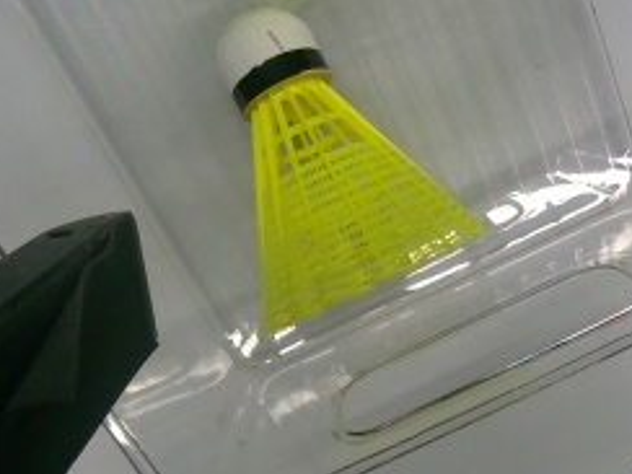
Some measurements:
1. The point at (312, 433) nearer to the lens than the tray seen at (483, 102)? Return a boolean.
false
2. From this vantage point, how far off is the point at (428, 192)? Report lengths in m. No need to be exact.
approximately 0.14 m
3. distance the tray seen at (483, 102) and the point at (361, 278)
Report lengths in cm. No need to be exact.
approximately 8 cm
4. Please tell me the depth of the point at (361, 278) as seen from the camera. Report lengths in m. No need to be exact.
approximately 0.14 m
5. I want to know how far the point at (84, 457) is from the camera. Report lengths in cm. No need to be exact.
approximately 21 cm
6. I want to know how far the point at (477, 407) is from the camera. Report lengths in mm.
approximately 202 mm
